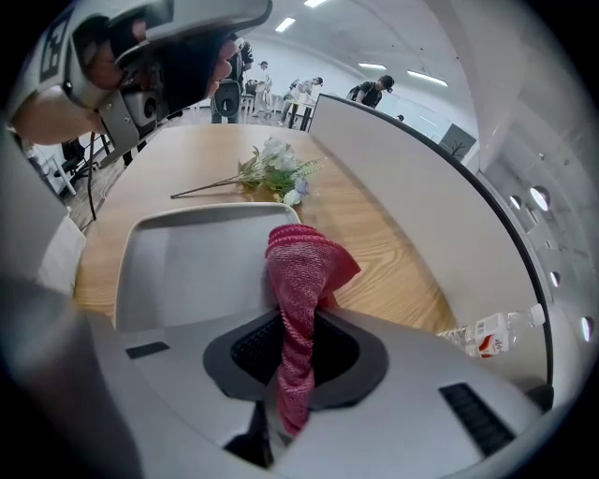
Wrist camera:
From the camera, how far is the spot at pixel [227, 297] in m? About 0.103 metres
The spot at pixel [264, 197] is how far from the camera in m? About 0.302 metres
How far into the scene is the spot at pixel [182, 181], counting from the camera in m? About 0.267 metres
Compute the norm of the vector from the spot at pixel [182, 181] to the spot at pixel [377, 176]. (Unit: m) About 0.585 metres
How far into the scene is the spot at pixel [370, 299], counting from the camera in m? About 0.225 metres
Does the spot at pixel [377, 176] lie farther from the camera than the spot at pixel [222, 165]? Yes
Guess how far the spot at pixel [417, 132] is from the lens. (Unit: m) About 0.286 metres
